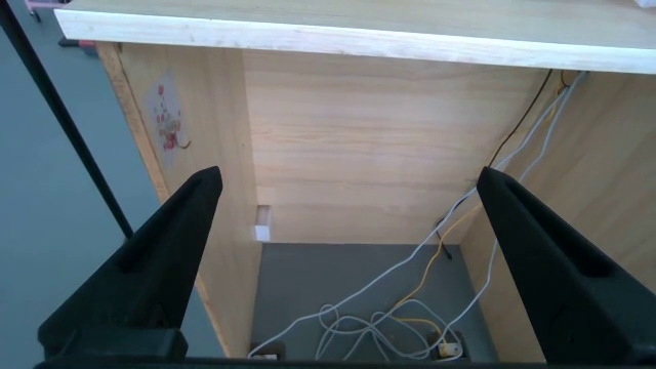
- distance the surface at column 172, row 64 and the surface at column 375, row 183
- roughly 75.4 centimetres
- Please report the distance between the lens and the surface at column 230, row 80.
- roughly 63.4 centimetres
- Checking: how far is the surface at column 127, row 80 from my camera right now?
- roughly 26.6 centimetres
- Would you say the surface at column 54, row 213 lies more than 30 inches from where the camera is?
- yes
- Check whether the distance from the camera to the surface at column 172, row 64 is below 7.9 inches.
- no
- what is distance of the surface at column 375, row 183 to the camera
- roughly 104.1 centimetres
